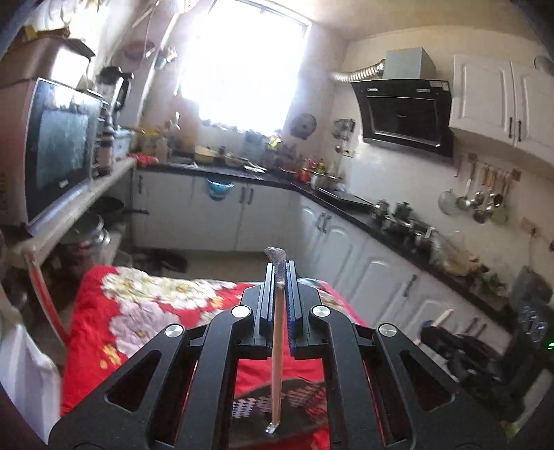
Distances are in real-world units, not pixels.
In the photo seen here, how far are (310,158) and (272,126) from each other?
51.9 centimetres

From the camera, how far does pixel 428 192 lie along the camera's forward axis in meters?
1.248

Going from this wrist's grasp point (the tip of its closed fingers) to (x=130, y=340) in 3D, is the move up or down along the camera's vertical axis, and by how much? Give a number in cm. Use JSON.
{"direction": "down", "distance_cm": 21.3}

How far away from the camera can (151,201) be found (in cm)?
129.2

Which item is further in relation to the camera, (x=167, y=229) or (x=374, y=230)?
(x=167, y=229)

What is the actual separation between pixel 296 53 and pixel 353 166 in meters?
1.441

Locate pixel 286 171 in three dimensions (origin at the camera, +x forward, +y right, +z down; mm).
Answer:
(2008, 97, -473)

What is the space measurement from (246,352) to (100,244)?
0.790 metres

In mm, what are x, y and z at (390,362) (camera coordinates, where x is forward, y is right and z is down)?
(48, 35, 44)

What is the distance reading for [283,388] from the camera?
227mm

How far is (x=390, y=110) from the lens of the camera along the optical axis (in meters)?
1.307

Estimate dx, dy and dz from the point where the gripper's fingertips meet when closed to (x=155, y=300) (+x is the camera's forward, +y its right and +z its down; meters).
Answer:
(0.301, -0.292, 0.159)

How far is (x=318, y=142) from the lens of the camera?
89.41 inches

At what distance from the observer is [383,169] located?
63.72 inches

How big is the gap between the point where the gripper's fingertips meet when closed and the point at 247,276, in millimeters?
1541

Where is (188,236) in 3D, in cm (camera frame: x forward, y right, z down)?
(152.7, -66.8, 11.9)

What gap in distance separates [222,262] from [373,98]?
5.954 feet

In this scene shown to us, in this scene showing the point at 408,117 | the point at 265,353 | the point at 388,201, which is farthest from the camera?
the point at 388,201

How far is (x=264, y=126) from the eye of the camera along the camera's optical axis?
2027mm

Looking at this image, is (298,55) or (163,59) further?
(298,55)

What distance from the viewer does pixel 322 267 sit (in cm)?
143.5

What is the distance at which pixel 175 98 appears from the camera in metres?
1.511

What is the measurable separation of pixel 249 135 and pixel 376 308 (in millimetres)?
1822

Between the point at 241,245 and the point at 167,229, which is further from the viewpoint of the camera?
the point at 241,245

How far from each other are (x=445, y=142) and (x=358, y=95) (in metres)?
0.846

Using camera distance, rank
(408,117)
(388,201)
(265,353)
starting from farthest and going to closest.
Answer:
(388,201) > (408,117) > (265,353)

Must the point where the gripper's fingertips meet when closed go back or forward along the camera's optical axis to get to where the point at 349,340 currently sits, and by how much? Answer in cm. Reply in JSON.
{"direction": "back", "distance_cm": 7.0}
